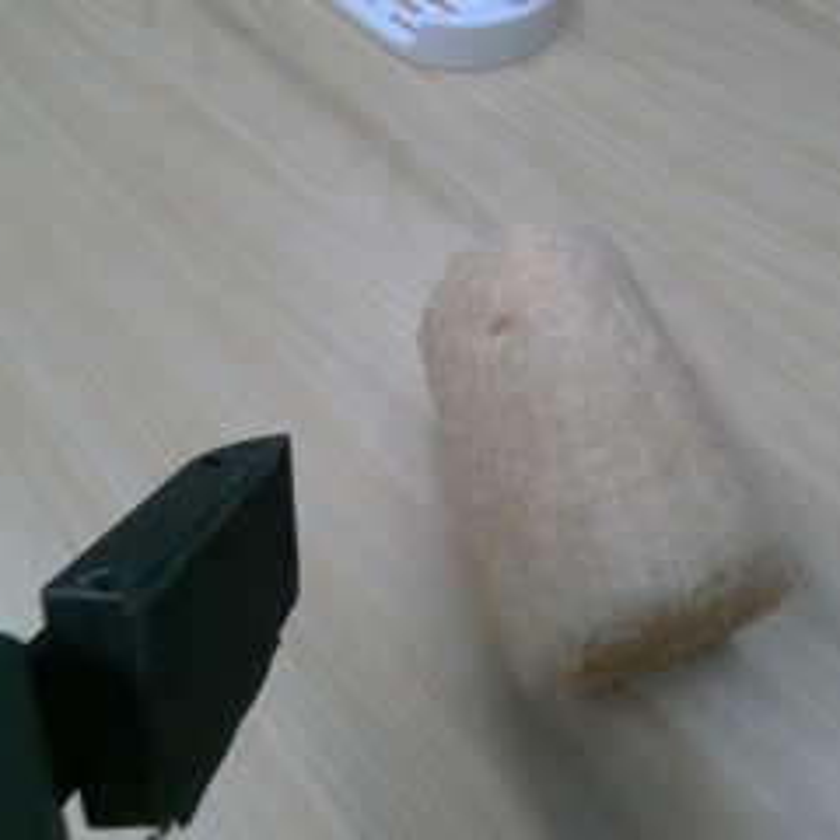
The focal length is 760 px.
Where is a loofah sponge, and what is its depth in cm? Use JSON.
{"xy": [614, 519], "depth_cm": 11.2}
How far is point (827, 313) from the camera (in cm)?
19.8
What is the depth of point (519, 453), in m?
0.126
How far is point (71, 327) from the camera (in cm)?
19.1
